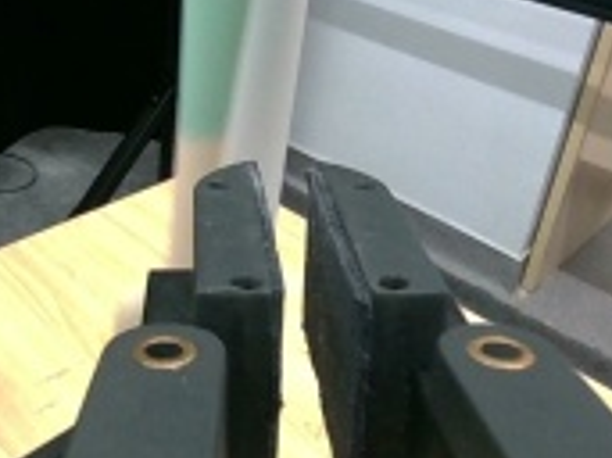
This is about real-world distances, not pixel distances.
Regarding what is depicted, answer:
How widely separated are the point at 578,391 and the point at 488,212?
5.597 feet

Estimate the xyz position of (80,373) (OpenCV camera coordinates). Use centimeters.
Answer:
(-15.2, 9.7, 51.6)

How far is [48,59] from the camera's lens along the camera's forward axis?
1.785 meters

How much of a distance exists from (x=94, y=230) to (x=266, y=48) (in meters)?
0.538

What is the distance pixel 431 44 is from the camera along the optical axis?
166.9cm

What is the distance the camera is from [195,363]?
0.067 m

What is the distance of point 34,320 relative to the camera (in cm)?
55.5

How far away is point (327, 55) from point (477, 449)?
1.842m

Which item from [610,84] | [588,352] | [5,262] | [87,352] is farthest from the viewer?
[588,352]

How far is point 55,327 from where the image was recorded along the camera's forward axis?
1.815 ft

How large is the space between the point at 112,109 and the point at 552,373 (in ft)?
6.744

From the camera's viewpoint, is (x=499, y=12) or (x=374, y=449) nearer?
(x=374, y=449)

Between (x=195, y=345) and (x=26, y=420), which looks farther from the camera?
(x=26, y=420)

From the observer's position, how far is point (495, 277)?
69.93 inches

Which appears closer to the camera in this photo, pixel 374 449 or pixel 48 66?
pixel 374 449

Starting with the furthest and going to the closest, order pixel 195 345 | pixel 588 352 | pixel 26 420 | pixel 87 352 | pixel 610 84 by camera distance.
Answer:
1. pixel 588 352
2. pixel 610 84
3. pixel 87 352
4. pixel 26 420
5. pixel 195 345

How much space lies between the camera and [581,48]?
1.470 m

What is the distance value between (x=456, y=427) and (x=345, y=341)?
18 millimetres

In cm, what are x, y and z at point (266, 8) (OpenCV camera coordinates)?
(-0.8, -4.3, 14.8)

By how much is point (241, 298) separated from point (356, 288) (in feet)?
0.039

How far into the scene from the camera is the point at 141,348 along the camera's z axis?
0.069 metres

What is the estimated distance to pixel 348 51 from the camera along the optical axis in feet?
5.937

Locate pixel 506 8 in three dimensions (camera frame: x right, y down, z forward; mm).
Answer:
(382, -427, 1530)
